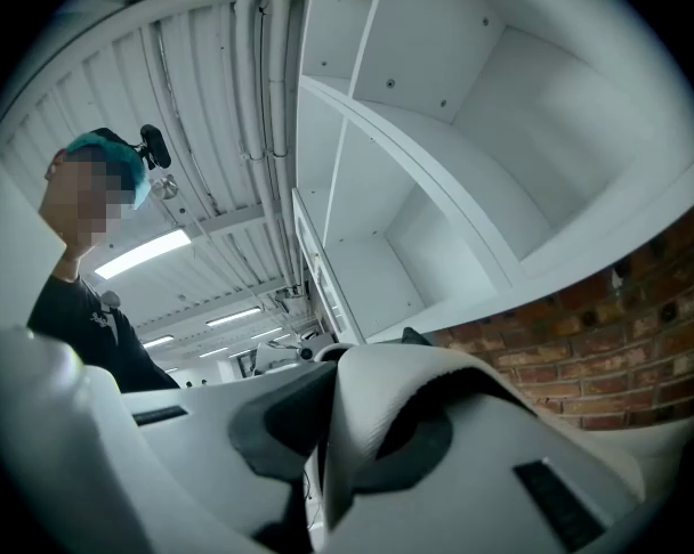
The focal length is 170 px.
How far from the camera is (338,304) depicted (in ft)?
1.669

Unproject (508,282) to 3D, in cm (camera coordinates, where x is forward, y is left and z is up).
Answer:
(10.4, -12.4, -0.3)

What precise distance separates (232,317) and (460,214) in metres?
4.001

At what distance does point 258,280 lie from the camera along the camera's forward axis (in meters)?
3.218

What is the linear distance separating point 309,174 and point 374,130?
52.0 cm

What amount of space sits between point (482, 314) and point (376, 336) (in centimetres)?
28.5

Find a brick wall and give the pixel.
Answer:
[624, 332]

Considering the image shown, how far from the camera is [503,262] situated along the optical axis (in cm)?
10.4

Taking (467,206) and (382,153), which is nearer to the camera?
(467,206)

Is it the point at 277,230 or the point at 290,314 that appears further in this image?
the point at 290,314

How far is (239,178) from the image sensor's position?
4.505 feet

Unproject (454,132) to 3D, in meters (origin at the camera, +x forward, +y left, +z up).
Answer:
(0.225, -0.189, 0.257)

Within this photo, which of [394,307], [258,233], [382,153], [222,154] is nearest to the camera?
[382,153]

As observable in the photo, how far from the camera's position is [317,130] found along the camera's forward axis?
46.6 centimetres

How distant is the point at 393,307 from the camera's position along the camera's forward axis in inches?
20.29

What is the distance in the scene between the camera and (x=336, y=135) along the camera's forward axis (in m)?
0.503

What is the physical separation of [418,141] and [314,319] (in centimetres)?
358.7

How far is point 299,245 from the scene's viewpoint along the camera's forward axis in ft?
6.880
